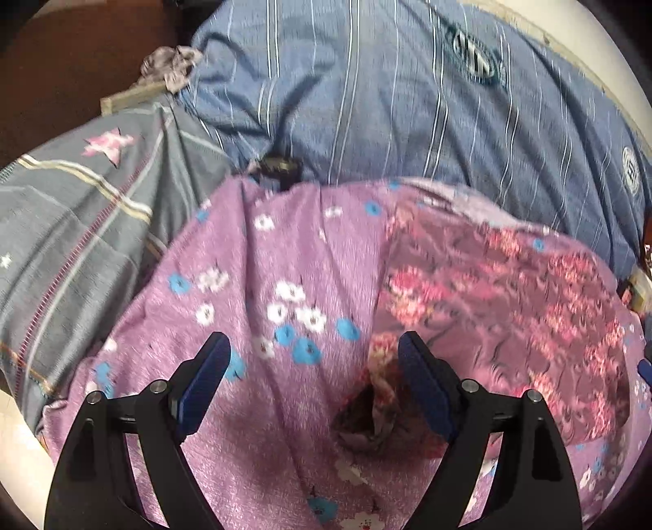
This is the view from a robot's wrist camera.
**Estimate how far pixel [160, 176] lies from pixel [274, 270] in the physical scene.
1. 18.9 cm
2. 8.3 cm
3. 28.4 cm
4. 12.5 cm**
1. 18.9 cm

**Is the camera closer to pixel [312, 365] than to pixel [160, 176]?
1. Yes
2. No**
1. Yes

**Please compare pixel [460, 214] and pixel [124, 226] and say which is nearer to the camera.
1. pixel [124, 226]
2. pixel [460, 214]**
1. pixel [124, 226]

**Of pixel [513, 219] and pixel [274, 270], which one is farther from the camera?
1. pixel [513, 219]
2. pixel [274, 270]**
1. pixel [513, 219]

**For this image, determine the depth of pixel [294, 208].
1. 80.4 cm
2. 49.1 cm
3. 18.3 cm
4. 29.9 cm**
4. 29.9 cm

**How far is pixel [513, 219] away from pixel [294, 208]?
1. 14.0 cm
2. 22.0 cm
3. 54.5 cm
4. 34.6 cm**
4. 34.6 cm

